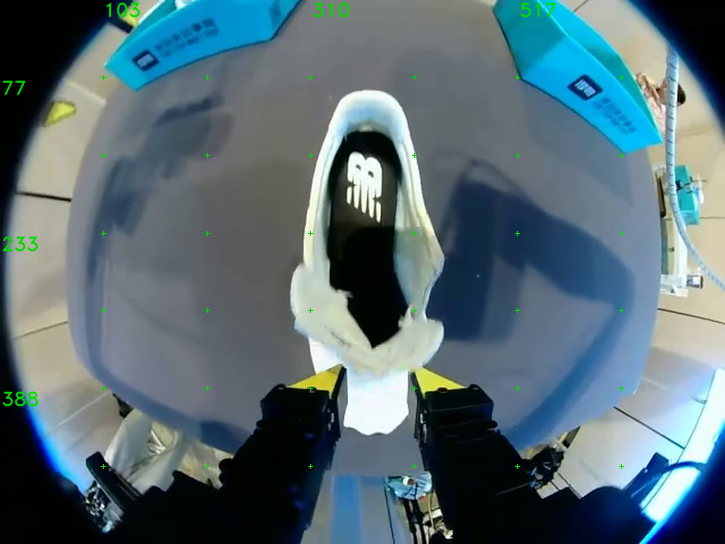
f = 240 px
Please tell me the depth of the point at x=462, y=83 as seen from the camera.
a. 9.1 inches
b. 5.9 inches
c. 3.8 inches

a

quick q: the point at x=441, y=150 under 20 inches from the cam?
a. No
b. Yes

b

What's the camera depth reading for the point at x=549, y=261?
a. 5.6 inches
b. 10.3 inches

b

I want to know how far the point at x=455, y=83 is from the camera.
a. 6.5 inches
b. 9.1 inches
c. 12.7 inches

b

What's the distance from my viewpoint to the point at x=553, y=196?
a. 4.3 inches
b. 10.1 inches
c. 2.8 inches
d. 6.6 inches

b

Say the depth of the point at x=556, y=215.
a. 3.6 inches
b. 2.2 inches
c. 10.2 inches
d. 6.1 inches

c

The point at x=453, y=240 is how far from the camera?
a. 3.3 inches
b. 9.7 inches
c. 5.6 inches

b

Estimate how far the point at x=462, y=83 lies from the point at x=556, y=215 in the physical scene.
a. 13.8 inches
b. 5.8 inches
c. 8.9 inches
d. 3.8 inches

c

